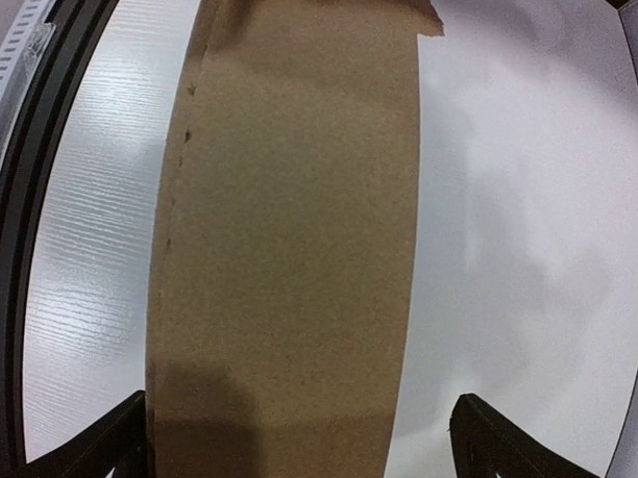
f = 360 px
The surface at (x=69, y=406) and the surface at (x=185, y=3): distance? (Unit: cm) 36.6 centimetres
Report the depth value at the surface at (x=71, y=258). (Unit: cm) 23.2 centimetres
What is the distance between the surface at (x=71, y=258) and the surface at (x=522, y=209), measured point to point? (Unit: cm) 39.3 centimetres
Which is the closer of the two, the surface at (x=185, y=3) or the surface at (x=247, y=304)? The surface at (x=247, y=304)
